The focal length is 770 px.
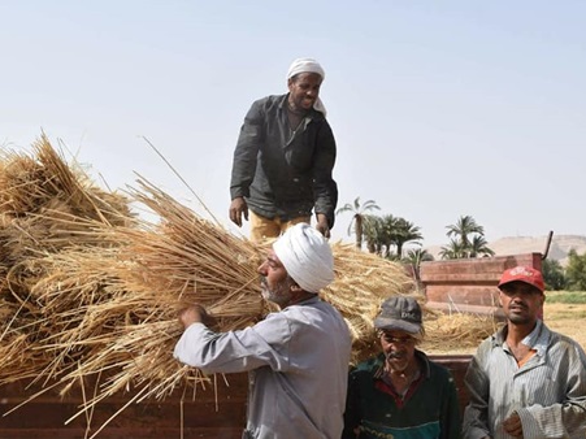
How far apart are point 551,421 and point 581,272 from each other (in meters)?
56.8

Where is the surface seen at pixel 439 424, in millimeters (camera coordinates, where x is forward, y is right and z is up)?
(2564, 484, -675)

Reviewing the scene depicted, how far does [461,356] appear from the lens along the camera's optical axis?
9.26 ft

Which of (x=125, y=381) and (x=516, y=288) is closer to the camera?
(x=125, y=381)

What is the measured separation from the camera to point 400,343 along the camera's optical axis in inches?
98.9

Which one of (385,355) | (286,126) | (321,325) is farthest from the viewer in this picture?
(286,126)

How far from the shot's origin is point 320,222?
3.93m

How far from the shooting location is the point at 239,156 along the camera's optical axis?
405 cm

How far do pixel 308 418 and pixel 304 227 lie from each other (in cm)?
54

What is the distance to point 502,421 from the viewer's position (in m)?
2.60

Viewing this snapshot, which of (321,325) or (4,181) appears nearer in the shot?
(321,325)

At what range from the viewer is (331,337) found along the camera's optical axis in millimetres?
2196

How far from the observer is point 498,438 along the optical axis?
258 centimetres

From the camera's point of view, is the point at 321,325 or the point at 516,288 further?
the point at 516,288

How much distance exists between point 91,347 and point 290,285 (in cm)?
67

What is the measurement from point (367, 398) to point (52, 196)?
138 cm

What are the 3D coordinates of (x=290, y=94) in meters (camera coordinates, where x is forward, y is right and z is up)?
(4.05, -0.01, 0.66)

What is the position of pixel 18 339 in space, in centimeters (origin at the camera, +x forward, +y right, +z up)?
(230, -83, -36)

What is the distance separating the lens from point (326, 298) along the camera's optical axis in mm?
2724

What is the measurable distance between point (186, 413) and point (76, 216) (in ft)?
2.87

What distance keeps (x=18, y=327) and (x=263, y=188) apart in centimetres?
196

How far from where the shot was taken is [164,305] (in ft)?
7.82

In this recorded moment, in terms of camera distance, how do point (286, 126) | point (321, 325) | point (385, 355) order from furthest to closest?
point (286, 126)
point (385, 355)
point (321, 325)
